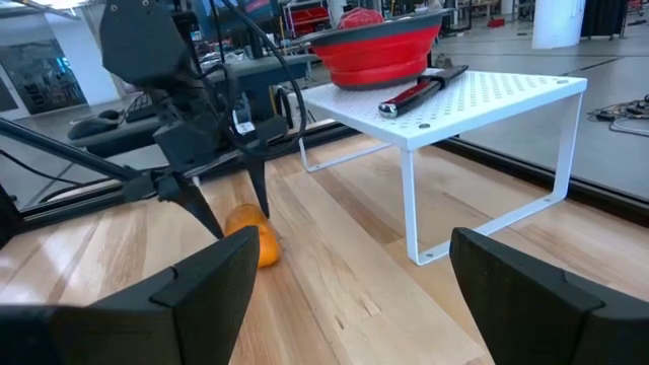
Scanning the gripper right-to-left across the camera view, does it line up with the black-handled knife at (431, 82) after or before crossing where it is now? Before
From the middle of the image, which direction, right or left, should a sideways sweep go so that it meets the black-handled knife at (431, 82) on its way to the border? Right
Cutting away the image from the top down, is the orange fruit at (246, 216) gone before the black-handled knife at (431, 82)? No
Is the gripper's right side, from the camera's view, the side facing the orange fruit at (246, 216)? No
